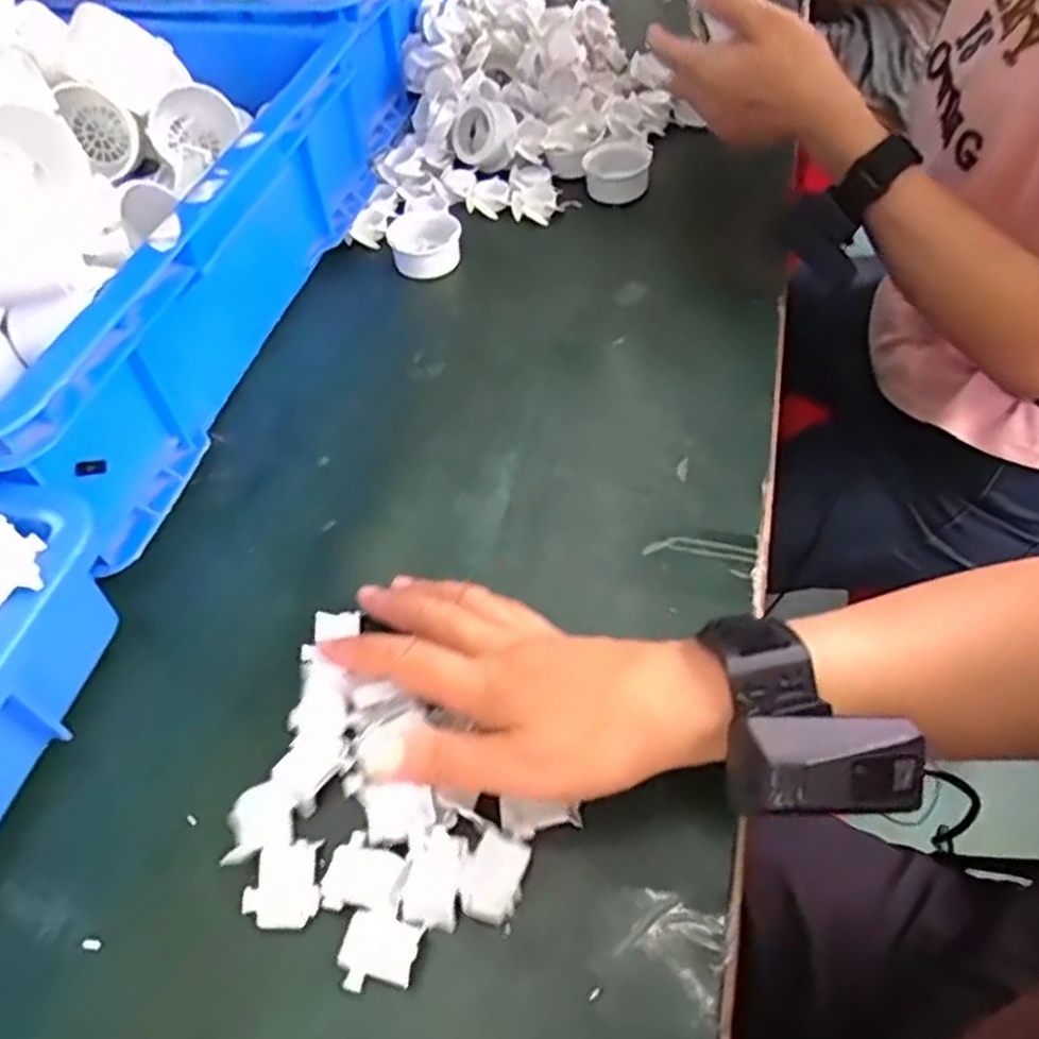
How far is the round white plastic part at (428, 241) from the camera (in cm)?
58.1
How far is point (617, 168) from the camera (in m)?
0.61
